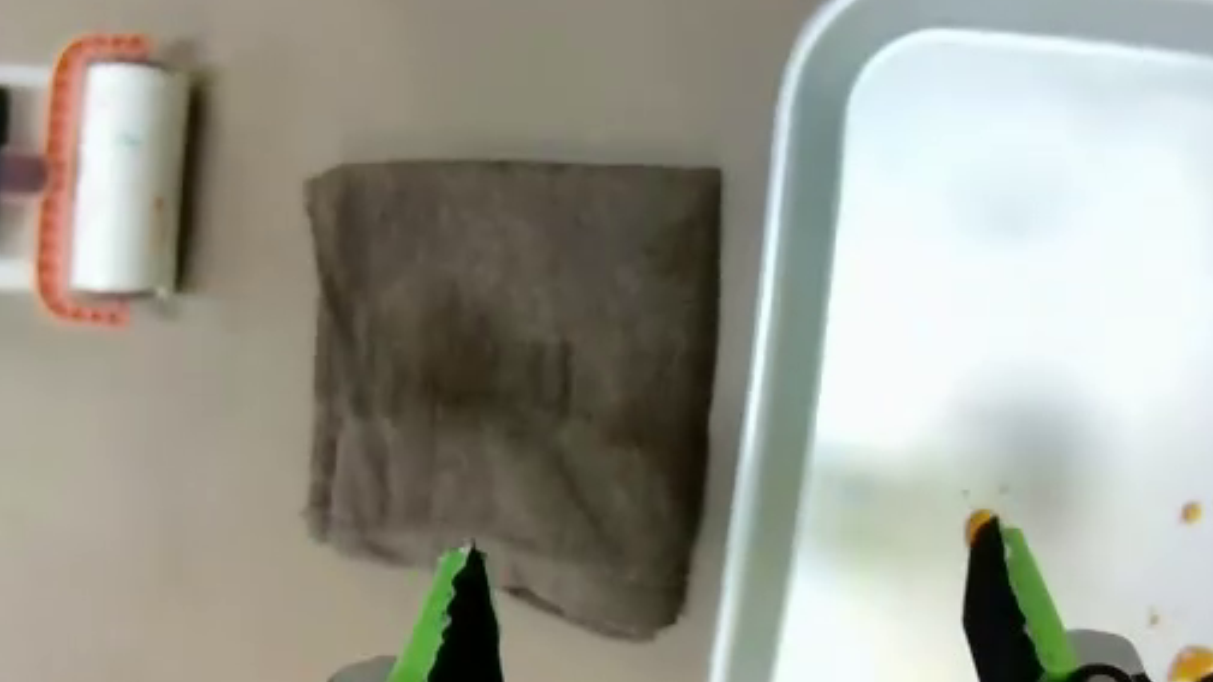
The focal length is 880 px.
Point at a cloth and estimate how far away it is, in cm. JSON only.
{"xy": [515, 380], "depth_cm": 30.3}
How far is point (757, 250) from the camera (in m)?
0.28
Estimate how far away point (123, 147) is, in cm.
35.8
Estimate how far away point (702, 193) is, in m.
0.28
